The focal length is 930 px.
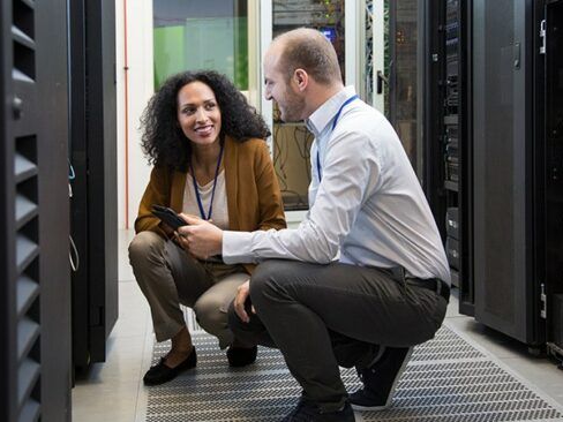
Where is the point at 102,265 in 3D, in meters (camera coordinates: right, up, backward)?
(-0.58, -0.18, -3.02)

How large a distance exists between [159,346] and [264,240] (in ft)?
4.06

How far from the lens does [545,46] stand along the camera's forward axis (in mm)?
3111

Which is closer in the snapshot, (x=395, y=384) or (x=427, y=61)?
(x=395, y=384)

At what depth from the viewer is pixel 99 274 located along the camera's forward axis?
302 centimetres

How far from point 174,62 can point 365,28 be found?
1587 millimetres

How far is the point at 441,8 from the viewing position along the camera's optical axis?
4.28m

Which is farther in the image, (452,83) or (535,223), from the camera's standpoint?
(452,83)

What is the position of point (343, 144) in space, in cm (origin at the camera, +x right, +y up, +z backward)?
(16, 17, -240)

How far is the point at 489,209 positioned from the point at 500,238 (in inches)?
4.9

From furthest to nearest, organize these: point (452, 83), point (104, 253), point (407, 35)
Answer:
point (407, 35) > point (452, 83) > point (104, 253)

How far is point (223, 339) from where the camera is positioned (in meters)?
2.90

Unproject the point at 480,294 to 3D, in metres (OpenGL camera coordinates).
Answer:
(0.76, -0.32, -3.59)

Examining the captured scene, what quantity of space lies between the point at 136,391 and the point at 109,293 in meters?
0.38

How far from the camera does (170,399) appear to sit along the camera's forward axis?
2.86 m

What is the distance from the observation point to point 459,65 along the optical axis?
3649mm

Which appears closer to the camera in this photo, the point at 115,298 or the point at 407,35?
the point at 115,298

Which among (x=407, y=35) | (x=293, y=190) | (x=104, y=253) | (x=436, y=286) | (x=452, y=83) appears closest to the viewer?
(x=436, y=286)

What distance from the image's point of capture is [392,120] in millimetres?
5102

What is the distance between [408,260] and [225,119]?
907 mm

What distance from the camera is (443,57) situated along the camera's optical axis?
14.1 ft

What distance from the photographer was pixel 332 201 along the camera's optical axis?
239cm

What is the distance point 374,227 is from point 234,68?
17.0 ft
